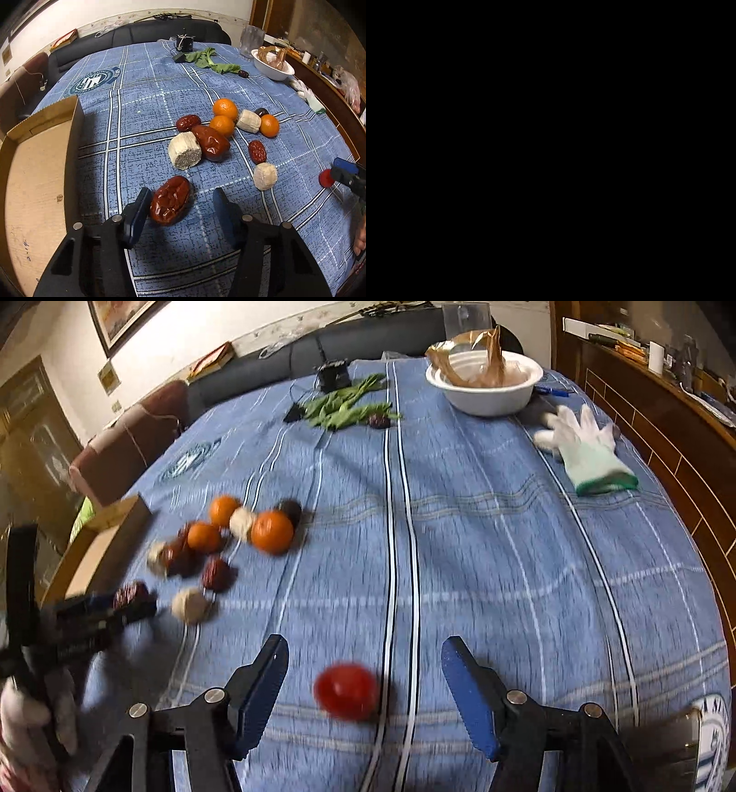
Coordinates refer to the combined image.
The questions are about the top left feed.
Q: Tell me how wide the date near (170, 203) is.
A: Just about 2.6 cm.
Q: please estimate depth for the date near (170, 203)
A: The camera is 10.0 cm from the date near (170, 203).
